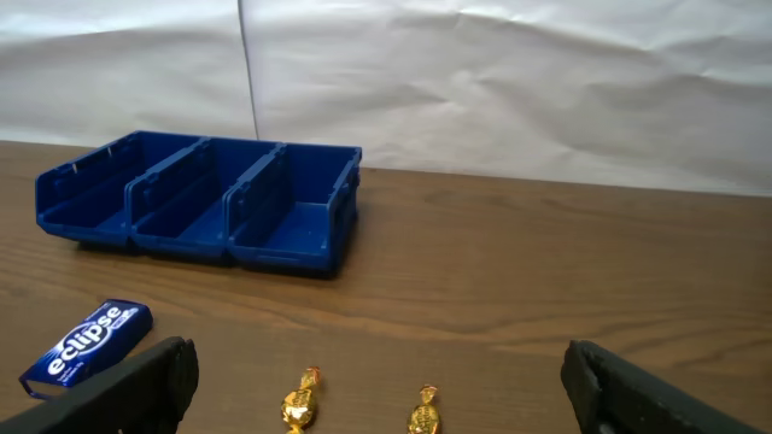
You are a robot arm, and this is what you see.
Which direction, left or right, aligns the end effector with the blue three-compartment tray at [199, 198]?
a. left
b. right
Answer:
a.
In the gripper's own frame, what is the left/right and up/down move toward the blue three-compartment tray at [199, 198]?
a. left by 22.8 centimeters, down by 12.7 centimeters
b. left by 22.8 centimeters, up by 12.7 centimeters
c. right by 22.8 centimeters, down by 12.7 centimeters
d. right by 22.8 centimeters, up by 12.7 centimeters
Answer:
a.
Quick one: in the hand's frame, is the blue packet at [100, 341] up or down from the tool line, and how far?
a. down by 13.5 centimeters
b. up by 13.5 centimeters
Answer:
a.
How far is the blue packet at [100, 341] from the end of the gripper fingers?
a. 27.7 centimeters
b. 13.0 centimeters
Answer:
a.
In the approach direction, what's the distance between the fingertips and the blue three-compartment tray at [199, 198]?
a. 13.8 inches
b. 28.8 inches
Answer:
a.
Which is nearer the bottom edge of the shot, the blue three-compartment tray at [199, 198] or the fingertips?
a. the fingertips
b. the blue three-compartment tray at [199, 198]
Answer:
a.
